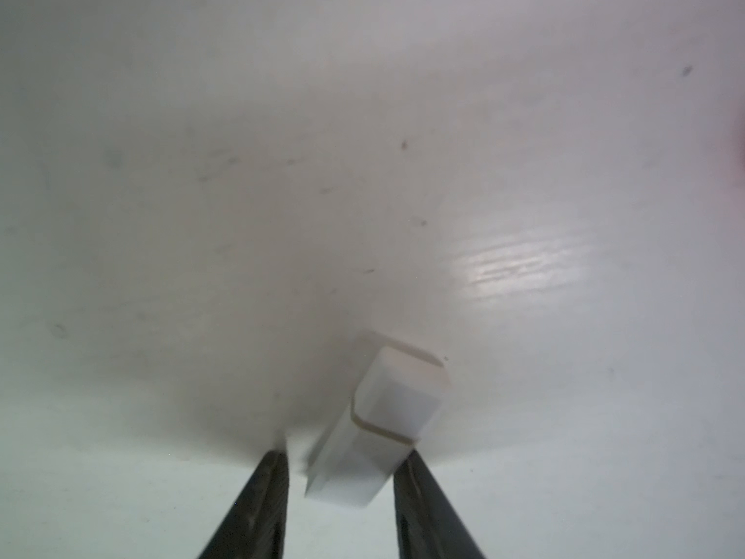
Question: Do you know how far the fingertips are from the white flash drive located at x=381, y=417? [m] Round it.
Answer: Looks like 0.03 m.

